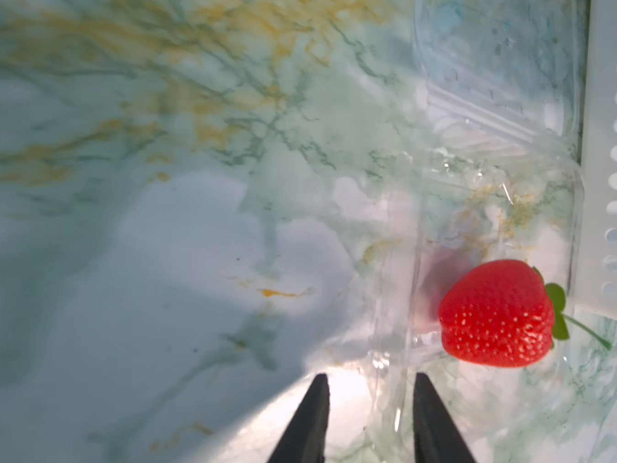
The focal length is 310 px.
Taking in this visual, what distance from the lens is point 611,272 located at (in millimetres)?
148

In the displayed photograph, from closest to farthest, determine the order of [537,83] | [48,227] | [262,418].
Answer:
[48,227] < [262,418] < [537,83]

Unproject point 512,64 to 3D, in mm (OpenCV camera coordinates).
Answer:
(100, -77, 131)

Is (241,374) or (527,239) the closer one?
(241,374)

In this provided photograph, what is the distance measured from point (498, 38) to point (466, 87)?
0.032 meters

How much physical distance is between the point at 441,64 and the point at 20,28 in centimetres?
12.3

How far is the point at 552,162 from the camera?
0.496 ft

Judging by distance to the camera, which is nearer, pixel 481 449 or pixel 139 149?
pixel 139 149

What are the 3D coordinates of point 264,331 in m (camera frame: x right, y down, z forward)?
(-0.012, 0.029, 0.101)

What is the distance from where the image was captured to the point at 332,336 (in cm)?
11.0

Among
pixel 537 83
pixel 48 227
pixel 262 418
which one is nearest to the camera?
pixel 48 227

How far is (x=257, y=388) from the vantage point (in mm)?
102

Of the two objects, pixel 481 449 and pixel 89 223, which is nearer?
pixel 89 223

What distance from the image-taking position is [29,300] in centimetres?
8.0

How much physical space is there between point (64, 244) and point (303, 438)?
0.223 ft

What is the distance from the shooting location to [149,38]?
0.081 m

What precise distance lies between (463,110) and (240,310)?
0.376ft

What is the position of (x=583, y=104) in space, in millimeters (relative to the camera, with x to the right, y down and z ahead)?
(170, -74, 159)

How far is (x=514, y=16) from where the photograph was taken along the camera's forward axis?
5.03 inches

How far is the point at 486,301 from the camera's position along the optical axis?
0.107m

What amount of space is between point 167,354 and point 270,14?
3.67 inches

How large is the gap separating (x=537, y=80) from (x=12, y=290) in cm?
20.9

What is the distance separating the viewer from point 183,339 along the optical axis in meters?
0.092
